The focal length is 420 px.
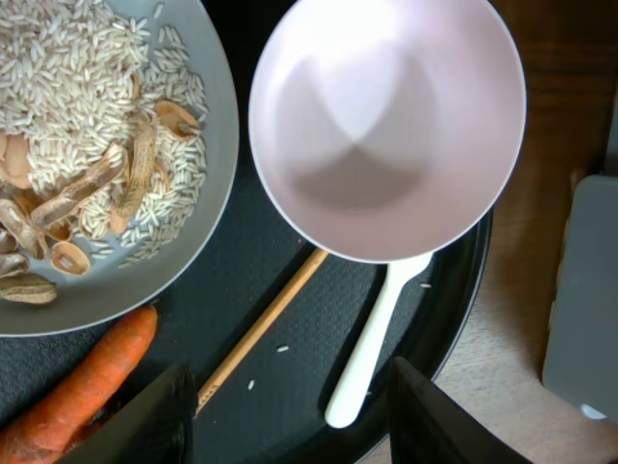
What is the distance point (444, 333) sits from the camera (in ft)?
0.854

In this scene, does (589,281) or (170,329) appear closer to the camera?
(170,329)

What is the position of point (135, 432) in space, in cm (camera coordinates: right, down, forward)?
(-2.6, 3.0, 6.2)

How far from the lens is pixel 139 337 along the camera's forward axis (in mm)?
207

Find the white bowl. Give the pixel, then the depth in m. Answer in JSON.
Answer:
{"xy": [386, 123], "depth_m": 0.222}

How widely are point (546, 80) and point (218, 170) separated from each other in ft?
0.646

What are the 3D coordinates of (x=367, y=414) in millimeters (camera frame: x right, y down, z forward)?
(38, 118, 271)

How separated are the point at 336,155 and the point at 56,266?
14.8cm

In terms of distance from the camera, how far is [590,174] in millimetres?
274

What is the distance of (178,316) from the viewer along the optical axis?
0.225m

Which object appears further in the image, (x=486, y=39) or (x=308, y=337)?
(x=308, y=337)

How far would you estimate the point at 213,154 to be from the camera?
0.650 feet

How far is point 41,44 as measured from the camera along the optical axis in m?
0.160

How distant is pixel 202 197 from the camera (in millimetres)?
203

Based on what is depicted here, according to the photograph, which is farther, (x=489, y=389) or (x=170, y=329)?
(x=489, y=389)

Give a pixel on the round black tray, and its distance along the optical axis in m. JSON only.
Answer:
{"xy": [448, 297], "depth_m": 0.259}

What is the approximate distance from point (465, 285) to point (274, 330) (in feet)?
0.384

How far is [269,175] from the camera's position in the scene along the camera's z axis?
0.183m

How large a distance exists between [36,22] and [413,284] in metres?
0.229
